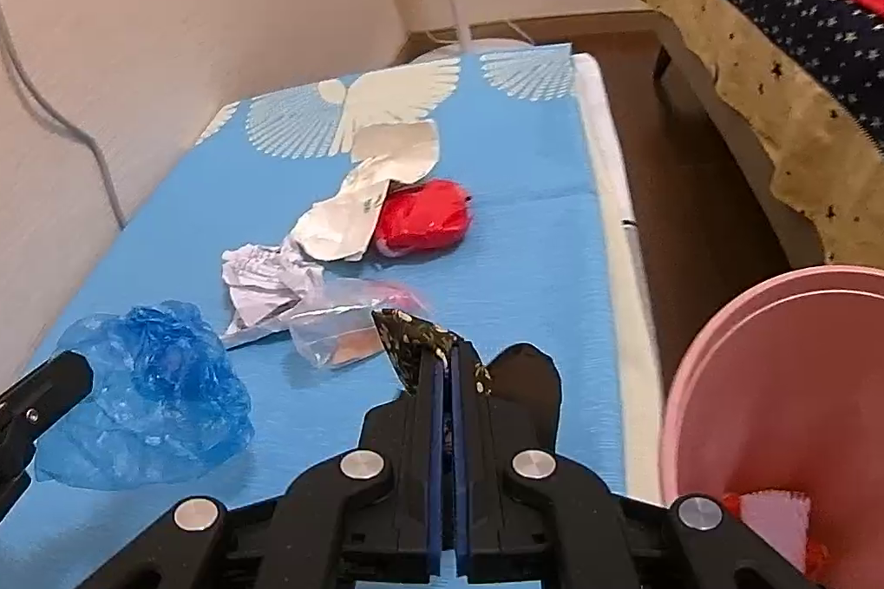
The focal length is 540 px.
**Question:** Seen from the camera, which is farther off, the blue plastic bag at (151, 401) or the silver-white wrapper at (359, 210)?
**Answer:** My answer is the silver-white wrapper.

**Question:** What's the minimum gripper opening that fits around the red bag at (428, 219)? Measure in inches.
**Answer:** Somewhere near 2.6 in.

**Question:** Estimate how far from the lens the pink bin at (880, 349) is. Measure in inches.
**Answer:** Maybe 10.4 in.

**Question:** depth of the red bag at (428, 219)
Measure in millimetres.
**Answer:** 356 mm from the camera.

